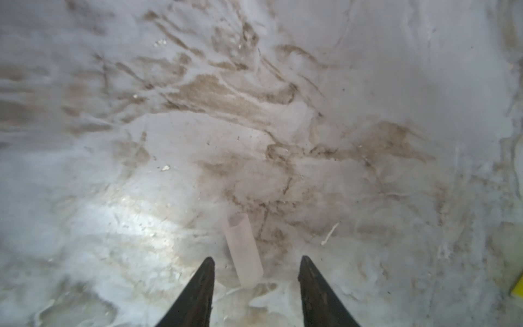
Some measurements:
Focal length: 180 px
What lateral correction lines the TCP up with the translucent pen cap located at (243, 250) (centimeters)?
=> 1.0 cm to the left, more or less.
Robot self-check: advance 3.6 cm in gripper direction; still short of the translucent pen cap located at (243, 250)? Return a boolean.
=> False
